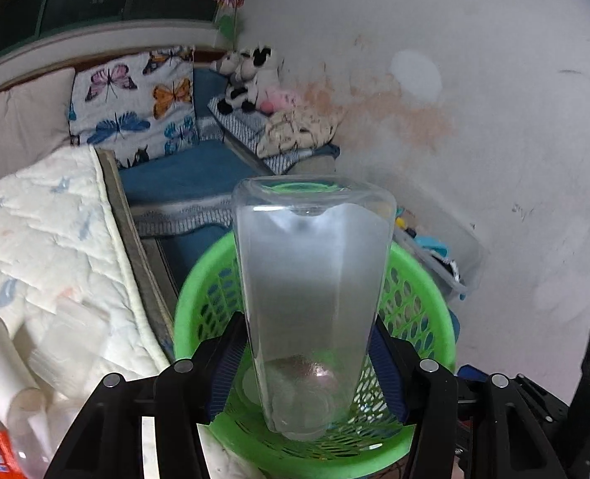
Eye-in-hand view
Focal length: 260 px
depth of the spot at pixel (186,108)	961 mm
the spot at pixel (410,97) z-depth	686 mm
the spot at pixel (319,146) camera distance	893 mm
